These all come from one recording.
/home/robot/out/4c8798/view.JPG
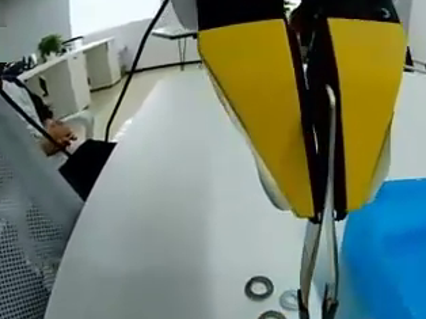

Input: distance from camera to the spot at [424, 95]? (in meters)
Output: 0.510 m
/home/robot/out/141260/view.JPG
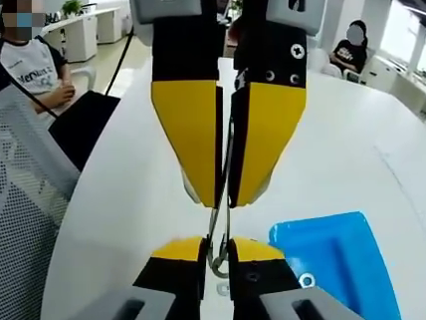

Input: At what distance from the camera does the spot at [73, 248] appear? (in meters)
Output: 0.184 m
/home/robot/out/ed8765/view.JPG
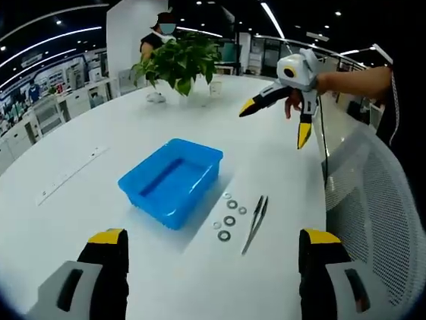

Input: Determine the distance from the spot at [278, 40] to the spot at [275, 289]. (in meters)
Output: 6.334 m
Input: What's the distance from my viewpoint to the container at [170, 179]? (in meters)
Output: 0.312 m
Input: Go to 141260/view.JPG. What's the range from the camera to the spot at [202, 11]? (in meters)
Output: 0.058 m
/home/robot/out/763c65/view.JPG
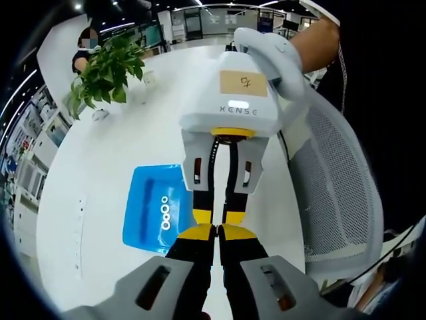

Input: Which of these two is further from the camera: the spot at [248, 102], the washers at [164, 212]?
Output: The washers at [164, 212]
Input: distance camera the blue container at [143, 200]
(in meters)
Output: 0.277 m
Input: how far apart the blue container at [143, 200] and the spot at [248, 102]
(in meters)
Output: 0.302 m
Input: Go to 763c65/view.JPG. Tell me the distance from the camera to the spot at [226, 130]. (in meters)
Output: 0.079 m
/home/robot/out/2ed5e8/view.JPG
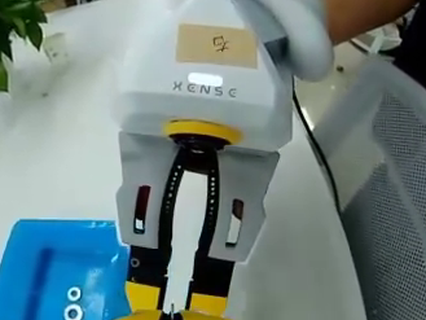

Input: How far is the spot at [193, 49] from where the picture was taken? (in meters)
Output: 0.082 m
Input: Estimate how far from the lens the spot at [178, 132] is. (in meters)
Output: 0.094 m
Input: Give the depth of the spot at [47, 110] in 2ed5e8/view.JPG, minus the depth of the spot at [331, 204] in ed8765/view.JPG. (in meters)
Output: 0.130 m
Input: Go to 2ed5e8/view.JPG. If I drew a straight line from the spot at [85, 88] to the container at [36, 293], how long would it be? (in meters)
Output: 0.418 m
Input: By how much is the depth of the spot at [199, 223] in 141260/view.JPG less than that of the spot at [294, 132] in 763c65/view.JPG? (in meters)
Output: 0.122 m
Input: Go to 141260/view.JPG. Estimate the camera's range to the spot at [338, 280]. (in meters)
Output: 0.181 m
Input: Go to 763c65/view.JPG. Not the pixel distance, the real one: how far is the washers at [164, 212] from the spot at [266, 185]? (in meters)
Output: 0.226 m
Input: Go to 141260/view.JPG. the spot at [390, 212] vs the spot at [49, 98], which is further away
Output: The spot at [49, 98]
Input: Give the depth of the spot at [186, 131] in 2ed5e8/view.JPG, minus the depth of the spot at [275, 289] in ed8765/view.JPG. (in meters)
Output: -0.058 m
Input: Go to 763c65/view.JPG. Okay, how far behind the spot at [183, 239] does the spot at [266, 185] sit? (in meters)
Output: 0.212 m
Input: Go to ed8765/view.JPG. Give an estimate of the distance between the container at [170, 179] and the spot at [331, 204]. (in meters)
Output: 0.402 m
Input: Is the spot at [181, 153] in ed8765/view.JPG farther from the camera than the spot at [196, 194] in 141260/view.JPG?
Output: Yes
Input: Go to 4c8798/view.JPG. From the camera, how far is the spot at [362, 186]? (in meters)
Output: 0.058 m
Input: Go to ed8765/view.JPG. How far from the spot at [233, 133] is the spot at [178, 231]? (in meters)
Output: 0.337 m
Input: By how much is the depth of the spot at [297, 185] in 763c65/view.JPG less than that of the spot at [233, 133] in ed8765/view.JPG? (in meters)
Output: 0.140 m
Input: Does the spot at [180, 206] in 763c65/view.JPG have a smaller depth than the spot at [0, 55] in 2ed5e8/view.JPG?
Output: Yes
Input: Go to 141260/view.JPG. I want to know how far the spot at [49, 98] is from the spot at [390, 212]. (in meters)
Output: 1.030 m
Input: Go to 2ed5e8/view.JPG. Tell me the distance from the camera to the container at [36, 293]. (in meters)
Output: 0.210 m
